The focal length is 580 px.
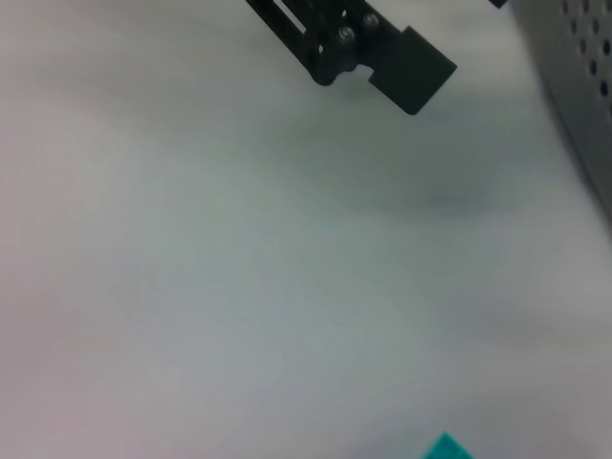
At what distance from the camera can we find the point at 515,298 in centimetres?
22.1

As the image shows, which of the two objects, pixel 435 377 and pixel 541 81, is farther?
pixel 541 81

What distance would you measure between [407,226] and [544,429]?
8.7cm

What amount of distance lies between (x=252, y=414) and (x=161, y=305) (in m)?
0.05

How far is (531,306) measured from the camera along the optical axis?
220 mm

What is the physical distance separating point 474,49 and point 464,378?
0.506ft

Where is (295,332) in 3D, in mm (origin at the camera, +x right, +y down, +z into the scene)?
(-6, 37, 211)

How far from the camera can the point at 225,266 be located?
0.22m

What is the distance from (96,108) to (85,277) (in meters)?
0.08

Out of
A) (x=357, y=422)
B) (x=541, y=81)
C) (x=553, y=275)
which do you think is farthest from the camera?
(x=541, y=81)

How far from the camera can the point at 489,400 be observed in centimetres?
20.4

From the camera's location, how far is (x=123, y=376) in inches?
7.95

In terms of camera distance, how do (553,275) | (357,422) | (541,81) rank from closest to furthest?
(357,422), (553,275), (541,81)

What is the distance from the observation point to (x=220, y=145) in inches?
9.60

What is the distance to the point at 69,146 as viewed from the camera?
24.1cm

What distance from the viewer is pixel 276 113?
0.25m

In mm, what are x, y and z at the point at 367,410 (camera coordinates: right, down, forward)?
(19, 62, 200)

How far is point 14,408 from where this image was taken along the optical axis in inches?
7.71

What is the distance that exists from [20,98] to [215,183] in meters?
0.09

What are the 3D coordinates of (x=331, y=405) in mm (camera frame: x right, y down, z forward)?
(7, 60, 200)

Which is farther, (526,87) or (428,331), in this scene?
(526,87)

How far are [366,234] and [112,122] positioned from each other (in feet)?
0.39

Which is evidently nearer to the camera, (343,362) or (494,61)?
(343,362)
